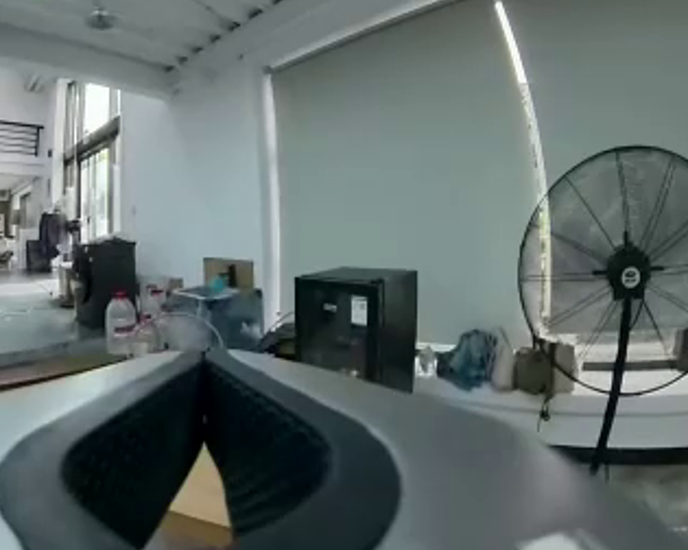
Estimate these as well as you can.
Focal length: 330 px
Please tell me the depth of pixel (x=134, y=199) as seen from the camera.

325.2 centimeters

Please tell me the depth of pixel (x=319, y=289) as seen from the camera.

139.4 centimeters

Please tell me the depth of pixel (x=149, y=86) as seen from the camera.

239.4 centimeters

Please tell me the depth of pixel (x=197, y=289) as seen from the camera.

234.1 centimeters

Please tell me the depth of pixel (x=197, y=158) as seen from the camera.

266.9 centimeters

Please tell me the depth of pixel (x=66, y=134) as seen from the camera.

477.1 centimeters

